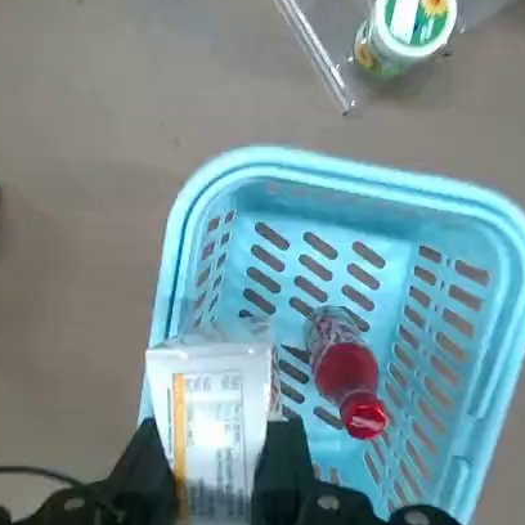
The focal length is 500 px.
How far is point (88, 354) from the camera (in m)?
0.510
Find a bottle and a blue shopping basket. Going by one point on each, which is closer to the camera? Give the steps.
Bottle: pixel (342, 360), depth ~ 36.8 cm
Blue shopping basket: pixel (279, 234), depth ~ 47.5 cm
Depths: 36.8 < 47.5
Answer: bottle
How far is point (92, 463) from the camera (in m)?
0.540
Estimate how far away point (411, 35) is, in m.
0.331
